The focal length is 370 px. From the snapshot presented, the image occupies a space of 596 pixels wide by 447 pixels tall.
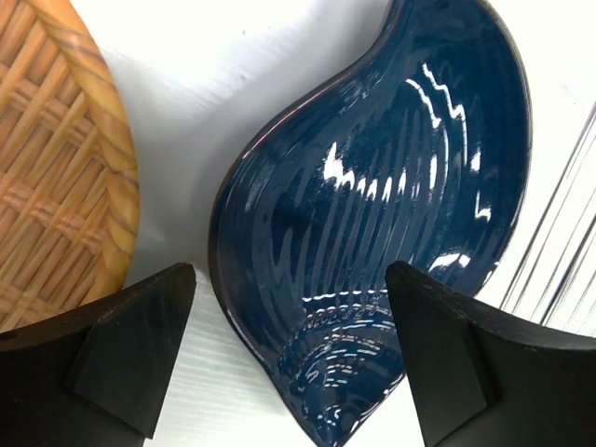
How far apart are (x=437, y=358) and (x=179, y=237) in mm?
105

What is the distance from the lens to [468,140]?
0.169 m

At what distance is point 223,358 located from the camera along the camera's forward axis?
0.177 metres

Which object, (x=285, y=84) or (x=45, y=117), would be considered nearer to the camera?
(x=45, y=117)

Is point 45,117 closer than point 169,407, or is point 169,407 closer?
point 45,117

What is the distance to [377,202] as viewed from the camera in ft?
0.541

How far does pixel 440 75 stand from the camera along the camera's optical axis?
150 mm

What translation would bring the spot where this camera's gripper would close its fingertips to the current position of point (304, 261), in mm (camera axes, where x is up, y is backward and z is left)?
(2, -11, -7)

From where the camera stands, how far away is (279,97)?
0.148 metres

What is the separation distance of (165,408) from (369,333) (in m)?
0.105

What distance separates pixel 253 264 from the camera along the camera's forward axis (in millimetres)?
145

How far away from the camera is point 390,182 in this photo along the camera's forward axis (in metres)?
0.164

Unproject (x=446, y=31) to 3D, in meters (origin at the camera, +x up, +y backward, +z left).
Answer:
(0.076, -0.140, -0.056)

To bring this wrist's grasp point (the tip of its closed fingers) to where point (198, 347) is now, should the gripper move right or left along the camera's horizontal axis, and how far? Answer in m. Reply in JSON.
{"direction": "left", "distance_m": 0.041}

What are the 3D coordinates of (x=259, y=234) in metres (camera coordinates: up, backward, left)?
(-0.002, -0.143, 0.016)

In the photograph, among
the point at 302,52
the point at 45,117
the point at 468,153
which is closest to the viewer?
the point at 45,117

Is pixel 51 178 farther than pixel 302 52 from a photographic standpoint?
No

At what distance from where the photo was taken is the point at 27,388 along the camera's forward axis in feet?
0.207

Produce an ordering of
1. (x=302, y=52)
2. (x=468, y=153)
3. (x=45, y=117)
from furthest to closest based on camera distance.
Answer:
(x=468, y=153) > (x=302, y=52) > (x=45, y=117)

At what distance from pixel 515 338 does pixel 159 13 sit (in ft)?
0.453

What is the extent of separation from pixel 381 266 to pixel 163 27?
13.4 centimetres

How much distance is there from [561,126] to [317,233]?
194 mm

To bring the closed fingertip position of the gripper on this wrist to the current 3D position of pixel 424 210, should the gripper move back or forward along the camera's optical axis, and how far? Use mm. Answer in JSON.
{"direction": "forward", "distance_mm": 28}

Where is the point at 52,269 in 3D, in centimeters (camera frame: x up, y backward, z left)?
(-1.3, -11.6, 8.0)

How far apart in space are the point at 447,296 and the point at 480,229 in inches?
3.98

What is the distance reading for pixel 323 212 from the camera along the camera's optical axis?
15.6cm

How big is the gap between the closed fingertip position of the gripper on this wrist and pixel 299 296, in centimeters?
2.2
